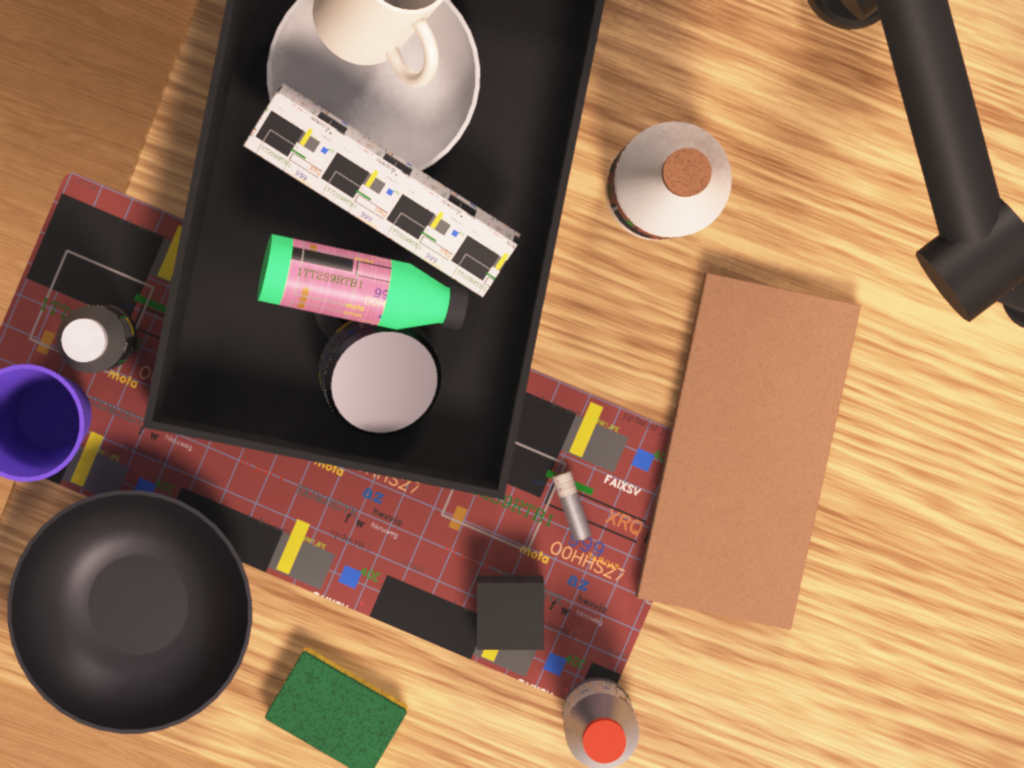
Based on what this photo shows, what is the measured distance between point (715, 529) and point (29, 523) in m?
0.503

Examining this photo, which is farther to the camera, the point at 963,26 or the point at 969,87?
the point at 963,26

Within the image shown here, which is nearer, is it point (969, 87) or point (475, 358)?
point (969, 87)

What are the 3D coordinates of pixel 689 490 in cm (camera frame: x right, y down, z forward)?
(12.9, 7.7, 189.9)

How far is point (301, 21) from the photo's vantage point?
1.880 meters

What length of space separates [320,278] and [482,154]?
0.572ft

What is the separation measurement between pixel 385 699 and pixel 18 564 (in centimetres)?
28.2

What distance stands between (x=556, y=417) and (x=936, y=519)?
29.0 cm

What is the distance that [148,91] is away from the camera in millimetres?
2755

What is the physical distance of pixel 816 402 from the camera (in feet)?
6.225

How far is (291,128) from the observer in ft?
5.980

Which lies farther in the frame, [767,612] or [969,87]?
[767,612]

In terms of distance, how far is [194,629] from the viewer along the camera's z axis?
1.918 m

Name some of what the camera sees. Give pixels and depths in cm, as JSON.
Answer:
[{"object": "bowl", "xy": [129, 612], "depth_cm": 191.8}, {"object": "battery", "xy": [572, 505], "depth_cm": 190.7}]

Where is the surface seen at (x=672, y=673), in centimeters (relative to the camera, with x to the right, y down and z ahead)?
(11.9, 21.4, 192.8)

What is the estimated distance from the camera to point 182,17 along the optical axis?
108.34 inches

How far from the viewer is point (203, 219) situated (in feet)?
6.259

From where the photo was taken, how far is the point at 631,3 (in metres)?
1.907
